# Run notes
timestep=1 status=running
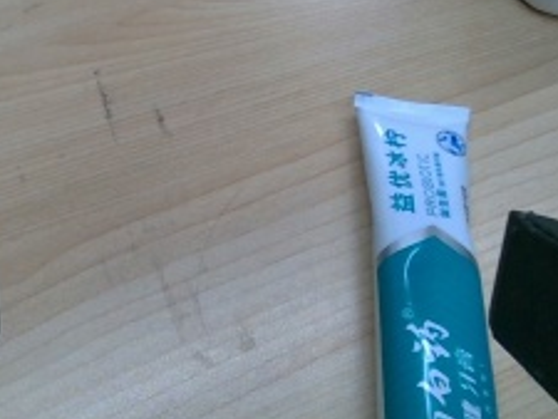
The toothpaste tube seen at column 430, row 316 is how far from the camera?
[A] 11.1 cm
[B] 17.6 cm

[B] 17.6 cm

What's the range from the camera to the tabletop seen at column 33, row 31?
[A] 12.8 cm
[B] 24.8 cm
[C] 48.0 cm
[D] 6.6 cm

[B] 24.8 cm

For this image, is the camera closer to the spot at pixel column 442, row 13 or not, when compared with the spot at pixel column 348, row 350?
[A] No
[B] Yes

[A] No

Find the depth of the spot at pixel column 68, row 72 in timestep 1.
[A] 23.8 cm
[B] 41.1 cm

[A] 23.8 cm

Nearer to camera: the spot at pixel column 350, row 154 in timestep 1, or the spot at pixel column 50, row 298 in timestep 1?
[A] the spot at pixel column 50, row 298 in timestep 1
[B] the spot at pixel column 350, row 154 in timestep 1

[A] the spot at pixel column 50, row 298 in timestep 1

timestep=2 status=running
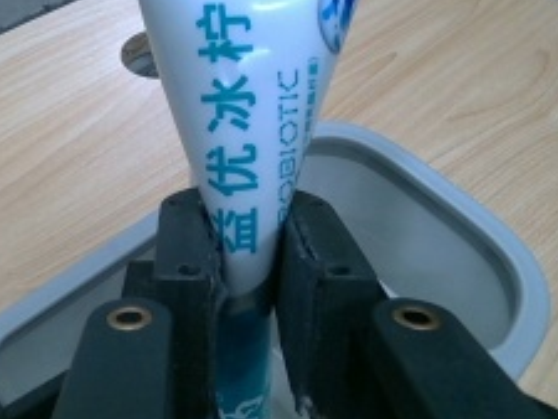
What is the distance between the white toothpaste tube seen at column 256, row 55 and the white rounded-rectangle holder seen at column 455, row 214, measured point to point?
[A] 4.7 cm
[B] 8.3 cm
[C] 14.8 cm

[B] 8.3 cm

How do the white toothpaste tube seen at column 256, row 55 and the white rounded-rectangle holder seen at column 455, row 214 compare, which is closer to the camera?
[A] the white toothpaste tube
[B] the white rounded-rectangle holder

[A] the white toothpaste tube

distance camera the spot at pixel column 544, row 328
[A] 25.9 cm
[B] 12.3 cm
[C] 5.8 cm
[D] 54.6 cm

[B] 12.3 cm

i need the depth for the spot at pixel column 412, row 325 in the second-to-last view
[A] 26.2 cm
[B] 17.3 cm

[B] 17.3 cm

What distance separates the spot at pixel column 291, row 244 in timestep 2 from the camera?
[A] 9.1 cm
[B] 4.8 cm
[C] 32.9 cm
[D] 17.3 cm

[A] 9.1 cm

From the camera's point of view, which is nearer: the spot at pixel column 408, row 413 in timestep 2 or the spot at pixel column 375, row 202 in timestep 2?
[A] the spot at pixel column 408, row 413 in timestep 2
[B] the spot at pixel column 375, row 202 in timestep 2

[A] the spot at pixel column 408, row 413 in timestep 2

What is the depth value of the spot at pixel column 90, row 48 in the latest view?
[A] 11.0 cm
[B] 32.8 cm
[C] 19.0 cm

[B] 32.8 cm

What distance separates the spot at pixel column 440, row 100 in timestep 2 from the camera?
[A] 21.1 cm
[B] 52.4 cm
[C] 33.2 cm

[C] 33.2 cm

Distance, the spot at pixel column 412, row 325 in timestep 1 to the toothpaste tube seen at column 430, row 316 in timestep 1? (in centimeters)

0.7 cm

